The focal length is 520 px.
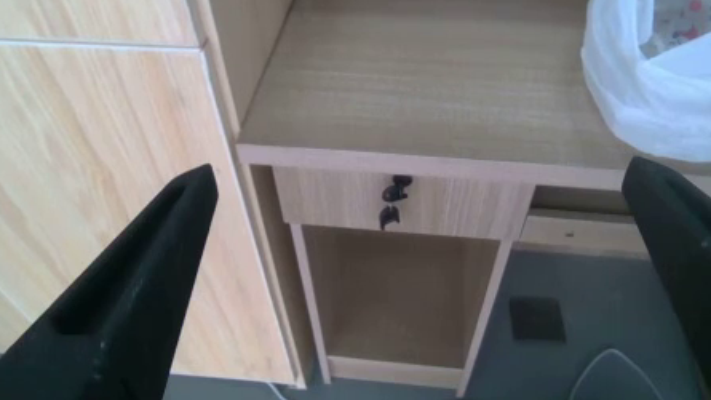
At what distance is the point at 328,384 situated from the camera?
95.0 centimetres

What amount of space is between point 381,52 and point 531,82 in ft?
0.544

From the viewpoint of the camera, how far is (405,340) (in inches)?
35.06

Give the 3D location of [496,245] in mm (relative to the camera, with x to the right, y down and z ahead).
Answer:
(172, 54, 620)

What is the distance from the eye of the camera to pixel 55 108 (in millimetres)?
488

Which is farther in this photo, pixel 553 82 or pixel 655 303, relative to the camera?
pixel 655 303

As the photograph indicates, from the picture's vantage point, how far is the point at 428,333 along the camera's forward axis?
0.896 metres

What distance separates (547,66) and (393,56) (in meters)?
0.167

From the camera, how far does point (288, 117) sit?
52.0cm

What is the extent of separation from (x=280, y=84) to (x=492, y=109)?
0.220 metres

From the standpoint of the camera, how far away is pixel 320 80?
55.5 centimetres

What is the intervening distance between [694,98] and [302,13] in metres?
0.426

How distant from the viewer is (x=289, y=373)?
0.856 metres

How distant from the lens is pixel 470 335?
0.794m

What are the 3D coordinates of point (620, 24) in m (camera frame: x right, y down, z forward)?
(0.236, -0.154, 0.451)

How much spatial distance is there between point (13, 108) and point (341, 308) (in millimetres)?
585

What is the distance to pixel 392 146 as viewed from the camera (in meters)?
0.492

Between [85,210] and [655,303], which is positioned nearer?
[85,210]

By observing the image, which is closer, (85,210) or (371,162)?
(371,162)

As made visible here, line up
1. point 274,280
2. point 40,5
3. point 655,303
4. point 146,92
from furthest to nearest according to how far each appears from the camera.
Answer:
point 655,303 > point 274,280 > point 146,92 > point 40,5

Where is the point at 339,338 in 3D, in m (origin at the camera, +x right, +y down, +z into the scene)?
(-0.021, 0.234, 0.894)

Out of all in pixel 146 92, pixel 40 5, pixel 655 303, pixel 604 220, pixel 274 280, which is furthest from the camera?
pixel 655 303

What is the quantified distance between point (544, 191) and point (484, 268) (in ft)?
0.650
